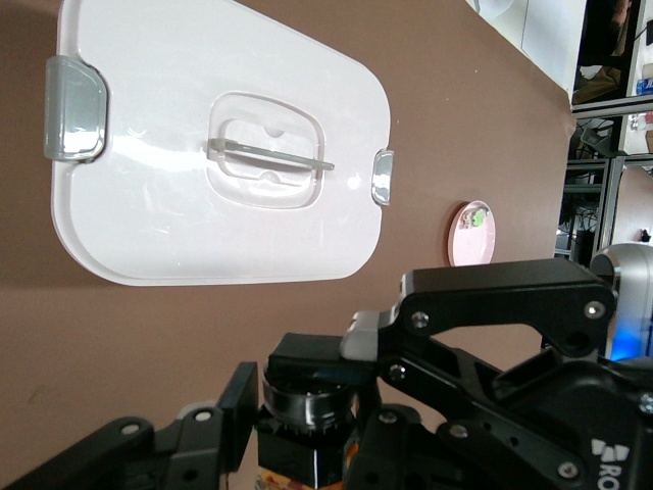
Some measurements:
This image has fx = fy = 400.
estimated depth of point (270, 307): 22.0 in.
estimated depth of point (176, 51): 11.5 in.
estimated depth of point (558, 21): 41.2 in.
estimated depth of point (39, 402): 15.4 in.
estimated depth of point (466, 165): 33.4 in.
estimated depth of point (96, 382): 16.6 in.
